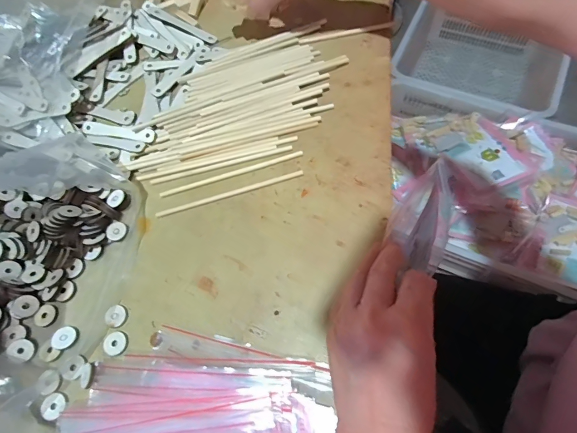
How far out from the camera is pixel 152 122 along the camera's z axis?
0.39 m

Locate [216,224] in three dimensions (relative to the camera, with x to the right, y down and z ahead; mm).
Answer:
(-69, 8, 341)

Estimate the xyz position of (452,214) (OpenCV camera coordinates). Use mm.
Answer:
(369, -5, 806)

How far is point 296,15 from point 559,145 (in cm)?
75.6

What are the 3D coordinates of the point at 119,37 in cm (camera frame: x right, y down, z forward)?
(-20.4, -21.6, 43.2)

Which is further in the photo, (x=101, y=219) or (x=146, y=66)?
(x=146, y=66)

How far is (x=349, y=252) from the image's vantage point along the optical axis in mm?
314

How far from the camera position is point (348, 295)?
0.846ft

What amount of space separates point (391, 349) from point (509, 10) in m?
0.29

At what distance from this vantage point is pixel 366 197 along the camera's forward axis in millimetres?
334

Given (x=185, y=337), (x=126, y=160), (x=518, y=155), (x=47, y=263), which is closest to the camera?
(x=185, y=337)

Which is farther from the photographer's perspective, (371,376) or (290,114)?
(290,114)

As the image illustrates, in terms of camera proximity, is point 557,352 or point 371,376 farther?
point 557,352

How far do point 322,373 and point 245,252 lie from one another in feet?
0.40

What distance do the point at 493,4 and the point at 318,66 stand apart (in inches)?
6.86

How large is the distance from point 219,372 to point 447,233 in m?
0.67

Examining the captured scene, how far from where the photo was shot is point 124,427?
26.5 centimetres

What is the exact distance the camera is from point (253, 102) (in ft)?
1.26

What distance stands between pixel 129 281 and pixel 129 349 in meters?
0.06

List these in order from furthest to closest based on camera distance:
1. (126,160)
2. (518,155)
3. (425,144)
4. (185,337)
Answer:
(425,144)
(518,155)
(126,160)
(185,337)

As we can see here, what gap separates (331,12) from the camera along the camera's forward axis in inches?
17.75

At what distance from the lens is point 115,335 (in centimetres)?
30.5

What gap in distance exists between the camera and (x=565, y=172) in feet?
2.66
